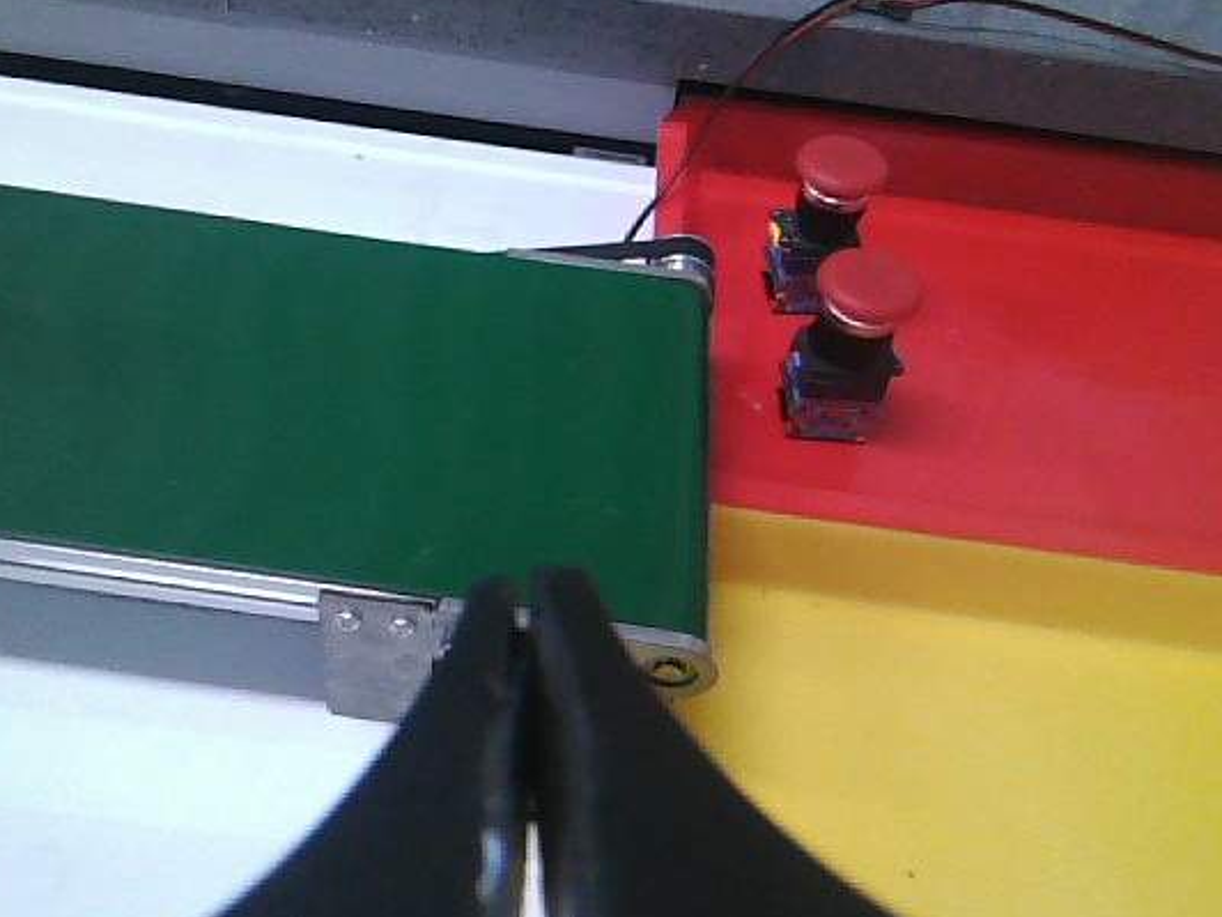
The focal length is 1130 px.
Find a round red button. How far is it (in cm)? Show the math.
Location: (871, 288)
Edges: (821, 293), (922, 293)
Size in the image = 922 - 821 = 101 px
Physical size ≈ 3.6 cm
Depth = focal length * physical size / size in the image = 1130 * 3.6 / 101 = 40.3 cm
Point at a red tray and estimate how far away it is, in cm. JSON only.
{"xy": [1073, 410], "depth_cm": 48.2}
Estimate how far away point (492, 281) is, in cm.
41.1
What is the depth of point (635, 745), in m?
0.081
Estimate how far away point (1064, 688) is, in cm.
38.9
